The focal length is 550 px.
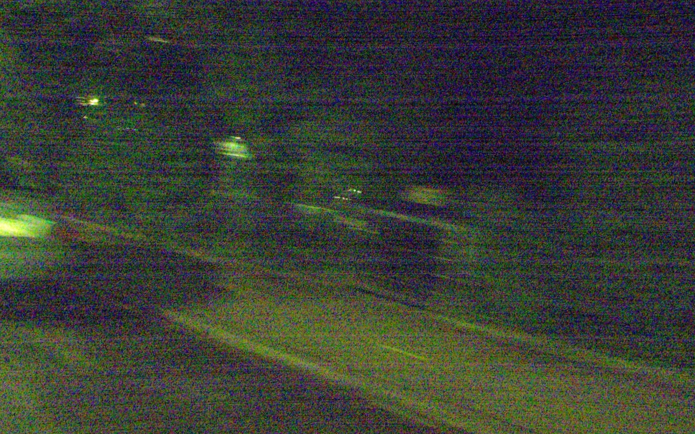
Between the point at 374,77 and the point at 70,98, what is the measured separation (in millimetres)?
6333

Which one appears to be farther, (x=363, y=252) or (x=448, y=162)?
(x=448, y=162)

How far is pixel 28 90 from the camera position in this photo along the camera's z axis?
11329mm

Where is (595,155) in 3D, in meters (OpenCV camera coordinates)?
(2.65, -0.63, 5.72)

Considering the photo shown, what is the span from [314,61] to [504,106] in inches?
212

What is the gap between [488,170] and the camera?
39.9ft

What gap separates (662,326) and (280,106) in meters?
5.98

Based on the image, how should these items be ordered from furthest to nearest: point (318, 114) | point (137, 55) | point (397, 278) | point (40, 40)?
point (40, 40) → point (137, 55) → point (397, 278) → point (318, 114)

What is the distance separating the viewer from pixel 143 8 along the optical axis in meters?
5.48

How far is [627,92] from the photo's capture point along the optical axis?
5.46 meters

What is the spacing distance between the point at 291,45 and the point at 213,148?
2674 millimetres

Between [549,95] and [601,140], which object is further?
[549,95]

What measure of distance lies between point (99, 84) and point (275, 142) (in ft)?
15.0

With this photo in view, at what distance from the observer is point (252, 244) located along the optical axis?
8073 mm

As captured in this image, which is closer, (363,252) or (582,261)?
(582,261)

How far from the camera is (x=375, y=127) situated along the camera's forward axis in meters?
7.37

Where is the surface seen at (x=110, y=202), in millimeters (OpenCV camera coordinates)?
(-4154, -255, 10048)

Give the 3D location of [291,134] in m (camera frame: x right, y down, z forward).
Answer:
(-0.86, -1.22, 8.55)

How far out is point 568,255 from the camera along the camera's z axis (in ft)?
19.1

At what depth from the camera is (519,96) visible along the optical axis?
12.3m

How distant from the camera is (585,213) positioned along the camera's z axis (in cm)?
564

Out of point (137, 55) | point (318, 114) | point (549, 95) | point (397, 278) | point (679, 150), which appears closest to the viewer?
point (679, 150)

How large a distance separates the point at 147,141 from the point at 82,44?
3222 millimetres
